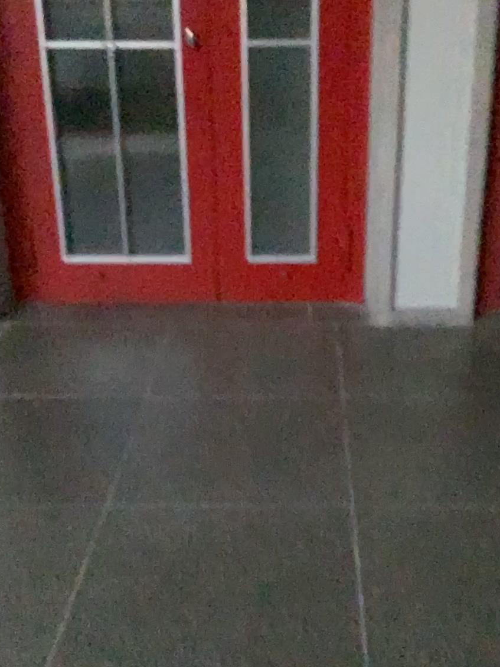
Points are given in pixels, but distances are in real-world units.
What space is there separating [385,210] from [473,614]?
1.90 meters

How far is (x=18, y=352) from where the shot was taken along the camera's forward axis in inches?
141

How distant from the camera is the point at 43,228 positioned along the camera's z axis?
4.01 meters

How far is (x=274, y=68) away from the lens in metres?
3.75

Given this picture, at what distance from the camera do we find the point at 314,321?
3820mm

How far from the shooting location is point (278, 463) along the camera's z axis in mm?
2765

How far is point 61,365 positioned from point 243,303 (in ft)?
3.00

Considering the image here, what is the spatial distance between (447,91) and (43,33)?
1586 millimetres

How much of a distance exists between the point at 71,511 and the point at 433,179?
1.94m

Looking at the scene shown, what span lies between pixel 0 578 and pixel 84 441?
0.69 m

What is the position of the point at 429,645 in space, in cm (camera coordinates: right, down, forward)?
(39, 67, 203)

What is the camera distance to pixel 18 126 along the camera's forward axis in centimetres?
387

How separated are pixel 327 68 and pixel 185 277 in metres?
1.05

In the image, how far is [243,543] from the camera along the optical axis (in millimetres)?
2394

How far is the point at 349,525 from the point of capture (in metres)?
2.45

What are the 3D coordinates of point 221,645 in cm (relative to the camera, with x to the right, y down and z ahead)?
(-6, 67, 205)

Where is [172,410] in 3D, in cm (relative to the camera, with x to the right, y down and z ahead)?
(-25, 25, 310)

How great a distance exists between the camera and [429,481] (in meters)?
2.65
